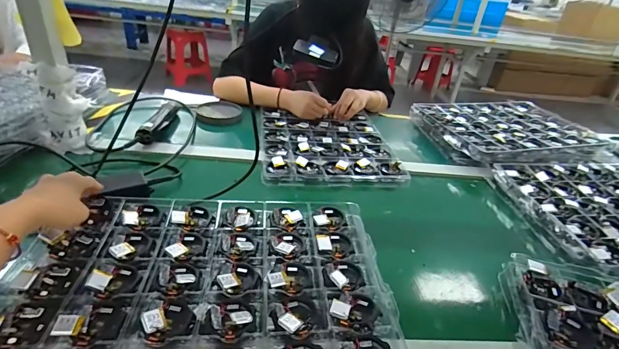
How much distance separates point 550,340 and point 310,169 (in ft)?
1.524

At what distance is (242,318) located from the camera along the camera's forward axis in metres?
0.374

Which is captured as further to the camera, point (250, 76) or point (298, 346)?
point (250, 76)

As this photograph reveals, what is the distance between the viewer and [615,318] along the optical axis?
1.350 feet

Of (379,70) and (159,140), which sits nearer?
(159,140)

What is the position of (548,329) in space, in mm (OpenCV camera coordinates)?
(279, 181, 403)

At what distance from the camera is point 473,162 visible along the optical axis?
2.678ft

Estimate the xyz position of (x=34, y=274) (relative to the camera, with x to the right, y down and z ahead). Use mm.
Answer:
(-307, 112, 395)

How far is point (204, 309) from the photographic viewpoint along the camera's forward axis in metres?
0.385

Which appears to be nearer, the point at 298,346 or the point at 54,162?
the point at 298,346

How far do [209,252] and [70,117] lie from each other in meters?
0.436

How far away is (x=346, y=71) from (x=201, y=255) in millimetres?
784

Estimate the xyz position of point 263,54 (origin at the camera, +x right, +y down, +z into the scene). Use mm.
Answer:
(-137, -355, 1035)

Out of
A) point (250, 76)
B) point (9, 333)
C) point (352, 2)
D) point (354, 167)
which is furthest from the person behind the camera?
point (250, 76)

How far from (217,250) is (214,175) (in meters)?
0.257

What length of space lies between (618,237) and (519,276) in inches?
10.05

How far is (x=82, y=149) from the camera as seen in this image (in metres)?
0.717

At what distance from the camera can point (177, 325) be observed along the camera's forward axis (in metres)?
0.368

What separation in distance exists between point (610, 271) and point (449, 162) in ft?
1.252

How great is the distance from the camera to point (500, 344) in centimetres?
41.6

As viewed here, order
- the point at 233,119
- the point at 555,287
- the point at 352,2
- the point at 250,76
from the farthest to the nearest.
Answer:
1. the point at 250,76
2. the point at 233,119
3. the point at 352,2
4. the point at 555,287

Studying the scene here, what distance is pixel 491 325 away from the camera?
0.438 meters

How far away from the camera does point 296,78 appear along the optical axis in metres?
1.069
